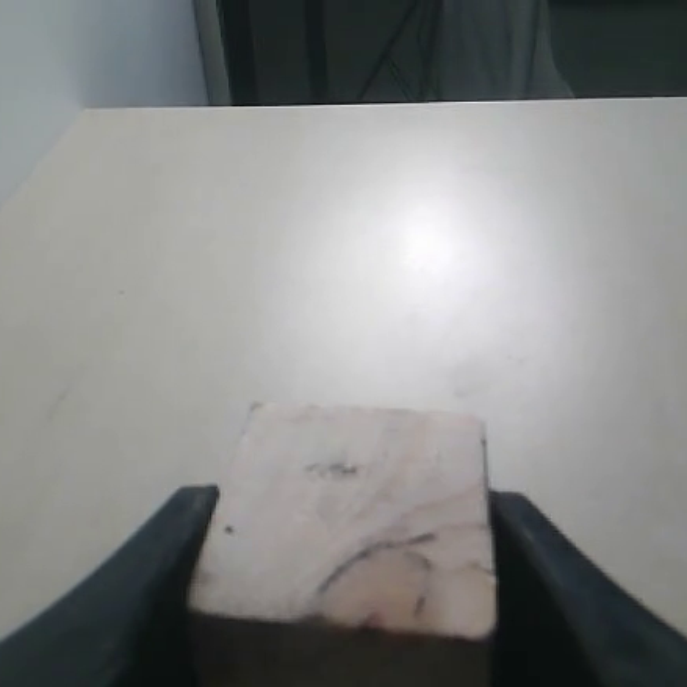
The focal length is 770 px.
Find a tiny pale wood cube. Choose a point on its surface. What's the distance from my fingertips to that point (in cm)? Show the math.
Where the fingertips would meet: pixel (359, 546), depth ≈ 12.0 cm
Tiny pale wood cube: pixel (343, 587), depth ≈ 9.6 cm
Ahead = object depth - fingertip depth = 9.6 - 12.0 = -2.4 cm
Right of the fingertips ≈ -0.2 cm
Down from the fingertips ≈ -0.1 cm
Straight-line distance = √(ahead² + right² + down²) = √((-2.4)² + (-0.2)² + (-0.1)²) = 2.4 cm
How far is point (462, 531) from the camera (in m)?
0.102
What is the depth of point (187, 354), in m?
0.506
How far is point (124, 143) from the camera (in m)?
0.773
